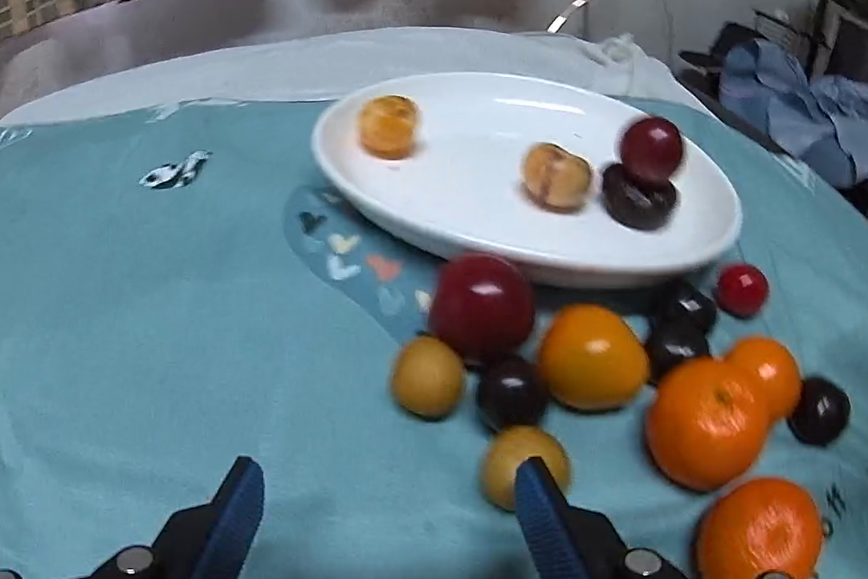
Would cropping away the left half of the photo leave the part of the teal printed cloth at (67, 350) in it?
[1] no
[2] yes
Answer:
[1]
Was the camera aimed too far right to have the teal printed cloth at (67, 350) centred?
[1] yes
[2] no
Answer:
[1]
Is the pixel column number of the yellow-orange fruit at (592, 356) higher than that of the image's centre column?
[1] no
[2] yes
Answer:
[2]
